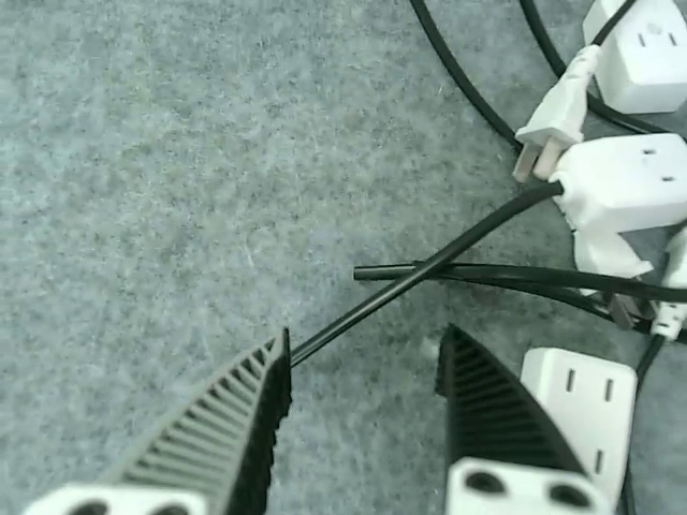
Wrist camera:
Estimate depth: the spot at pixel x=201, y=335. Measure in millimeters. 173 mm.
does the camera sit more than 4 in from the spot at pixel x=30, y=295 Yes.
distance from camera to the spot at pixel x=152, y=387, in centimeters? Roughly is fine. 17 cm.
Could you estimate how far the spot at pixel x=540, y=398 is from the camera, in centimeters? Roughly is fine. 15 cm.
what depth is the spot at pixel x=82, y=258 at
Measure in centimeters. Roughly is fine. 18 cm.
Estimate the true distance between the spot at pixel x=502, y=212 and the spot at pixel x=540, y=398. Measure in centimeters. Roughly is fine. 6 cm.
